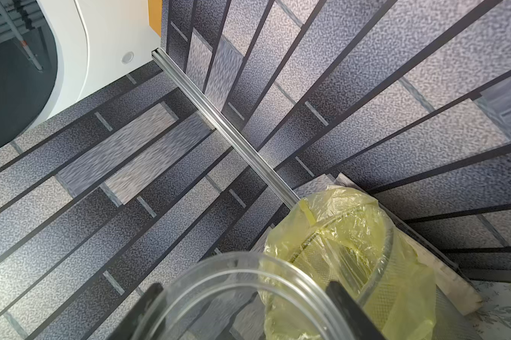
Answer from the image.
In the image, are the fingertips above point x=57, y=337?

yes

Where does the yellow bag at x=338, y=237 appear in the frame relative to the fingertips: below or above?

above

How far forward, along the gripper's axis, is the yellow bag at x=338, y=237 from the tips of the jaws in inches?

11.6

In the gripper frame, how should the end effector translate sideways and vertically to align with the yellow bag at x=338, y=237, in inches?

right by 6.9, down by 10.0

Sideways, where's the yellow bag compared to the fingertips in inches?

right by 6.9

